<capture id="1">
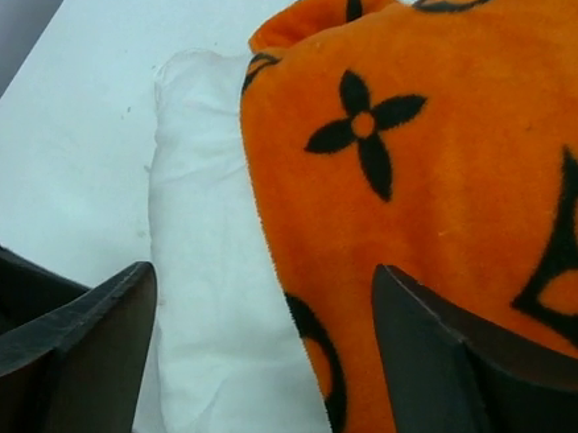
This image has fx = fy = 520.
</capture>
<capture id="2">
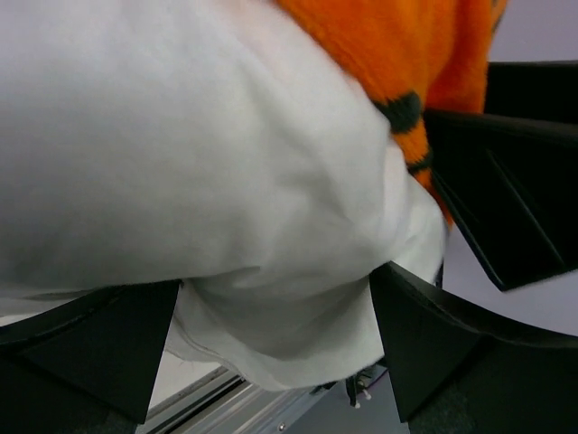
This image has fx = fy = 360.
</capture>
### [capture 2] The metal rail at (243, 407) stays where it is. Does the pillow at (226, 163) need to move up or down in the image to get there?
down

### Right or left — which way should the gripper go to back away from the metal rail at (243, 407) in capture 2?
right

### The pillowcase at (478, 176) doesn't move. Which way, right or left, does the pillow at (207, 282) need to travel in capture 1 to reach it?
right

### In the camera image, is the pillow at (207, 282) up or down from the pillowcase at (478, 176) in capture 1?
down

